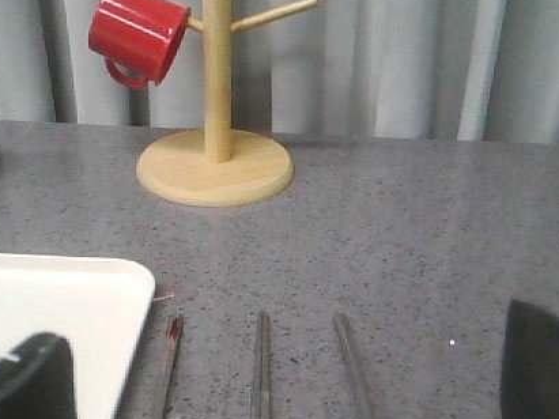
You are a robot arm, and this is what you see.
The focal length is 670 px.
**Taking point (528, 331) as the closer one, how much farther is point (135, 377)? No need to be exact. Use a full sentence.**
The camera's distance to point (135, 377) is greater than its distance to point (528, 331) by 0.30 m.

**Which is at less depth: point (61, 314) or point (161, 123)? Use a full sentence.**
From the camera's viewpoint, the closer of point (61, 314) and point (161, 123) is point (61, 314).

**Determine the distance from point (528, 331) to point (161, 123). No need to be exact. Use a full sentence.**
The vector from point (528, 331) to point (161, 123) has a length of 0.65 m.

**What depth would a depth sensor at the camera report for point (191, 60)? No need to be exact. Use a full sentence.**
The photo places point (191, 60) at a depth of 0.68 m.

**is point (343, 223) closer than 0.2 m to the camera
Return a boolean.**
False

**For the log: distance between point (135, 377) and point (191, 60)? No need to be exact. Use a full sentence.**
The distance from point (135, 377) to point (191, 60) is 0.37 m.

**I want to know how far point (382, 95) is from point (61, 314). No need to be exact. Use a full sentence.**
The distance separating point (382, 95) and point (61, 314) is roughly 0.40 m.

